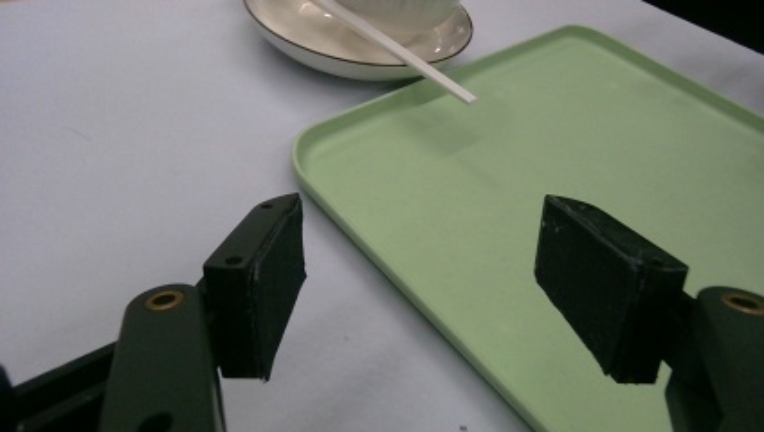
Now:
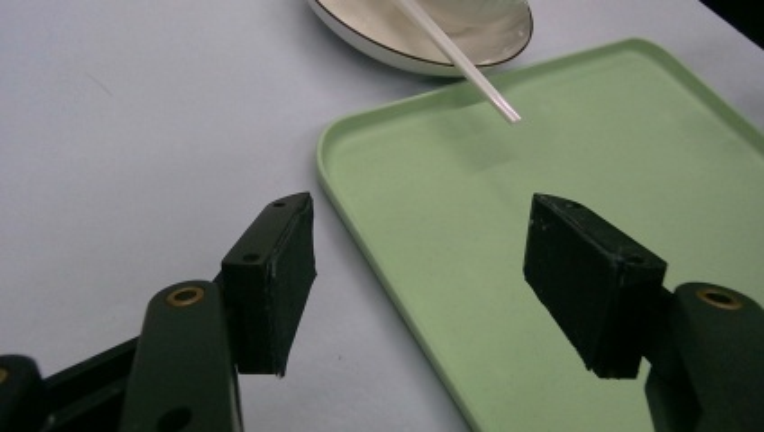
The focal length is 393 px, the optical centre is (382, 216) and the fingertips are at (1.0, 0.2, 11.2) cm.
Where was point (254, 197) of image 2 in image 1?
[238, 208]
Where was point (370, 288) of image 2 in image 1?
[364, 271]
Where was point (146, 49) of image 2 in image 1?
[118, 97]
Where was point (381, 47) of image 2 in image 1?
[335, 59]
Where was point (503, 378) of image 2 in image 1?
[510, 332]
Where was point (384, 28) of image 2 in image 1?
[338, 49]
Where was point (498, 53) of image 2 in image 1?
[446, 51]
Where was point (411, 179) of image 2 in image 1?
[387, 170]
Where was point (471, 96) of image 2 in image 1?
[429, 93]
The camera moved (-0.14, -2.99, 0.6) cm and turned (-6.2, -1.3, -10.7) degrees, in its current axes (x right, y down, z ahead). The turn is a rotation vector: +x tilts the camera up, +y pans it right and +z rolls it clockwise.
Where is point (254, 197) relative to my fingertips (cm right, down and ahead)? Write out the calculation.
In image 1: (238, 208)
Lens distortion: small
Without the rotation = (238, 208) rotated by (6.2, 1.3, 10.7) degrees = (254, 140)
Shift in y = 140 - 197 = -57 px
Pixels from centre = 140 - 216 = -76 px
Depth = (focal length · move down - pixels from centre · move ahead) / shift = (393 · (-2.99) - (-76) · 0.6) / (-57) = (-1175.07 - (-45.6)) / (-57) = -1129.47 / (-57) = 19.8 cm
Right of the camera = (x - centre x) · depth / focal length = (254 - 382) · 19.8 / 393 = -6.4 cm
Down from the camera = (y - centre y) · depth / focal length = (197 - 216) · 19.8 / 393 = -1.0 cm
From the fingertips = (right, down, depth) - fingertips = (-6.4, -1.0, 19.8) - (1.0, 0.2, 11.2) = (-7.4, -1.2, 8.6) cm
Would closing now pinch that exact spot? no
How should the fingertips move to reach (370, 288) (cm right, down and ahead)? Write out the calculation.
In image 1: (364, 271)
Lens distortion: small
Without the rotation = (364, 271) rotated by (6.2, 1.3, 10.7) degrees = (367, 225)
Shift in y = 225 - 288 = -63 px
Pixels from centre = 225 - 216 = 9 px
Depth = (focal length · move down - pixels from centre · move ahead) / shift = (393 · (-2.99) - 9 · 0.6) / (-63) = (-1175.07 - 5.4) / (-63) = -1180.47 / (-63) = 18.7 cm
Right of the camera = (x - centre x) · depth / focal length = (370 - 382) · 18.7 / 393 = -0.6 cm
Down from the camera = (y - centre y) · depth / focal length = (288 - 216) · 18.7 / 393 = 3.4 cm
From the fingertips = (right, down, depth) - fingertips = (-0.6, 3.4, 18.7) - (1.0, 0.2, 11.2) = (-1.6, 3.2, 7.5) cm
Would closing now pinch that exact spot? no
